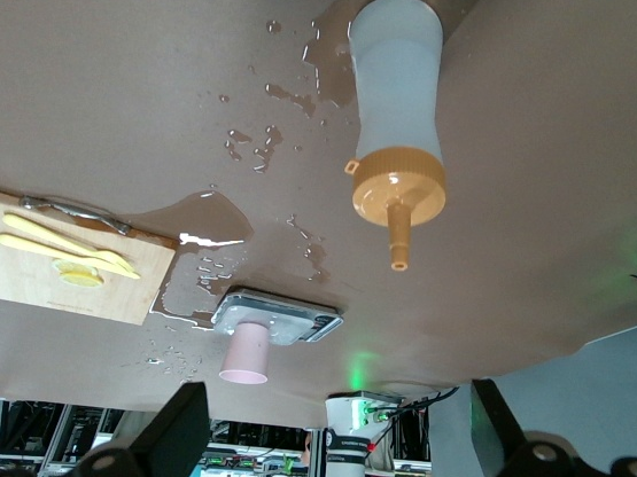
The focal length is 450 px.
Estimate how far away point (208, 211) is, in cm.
54.4
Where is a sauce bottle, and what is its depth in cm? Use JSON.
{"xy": [396, 119], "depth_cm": 25.2}
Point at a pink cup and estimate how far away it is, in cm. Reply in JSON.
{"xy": [246, 354], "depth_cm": 69.7}
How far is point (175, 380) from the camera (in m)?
1.240
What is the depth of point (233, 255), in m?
0.635
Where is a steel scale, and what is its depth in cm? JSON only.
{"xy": [280, 318], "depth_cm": 72.9}
